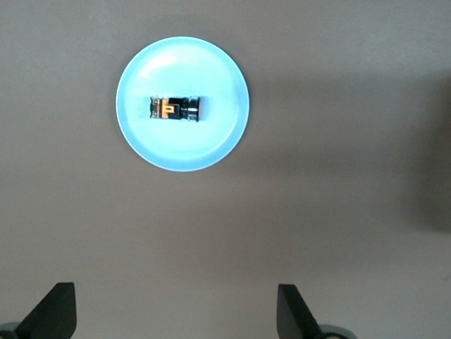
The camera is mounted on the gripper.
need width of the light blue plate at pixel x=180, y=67 185 mm
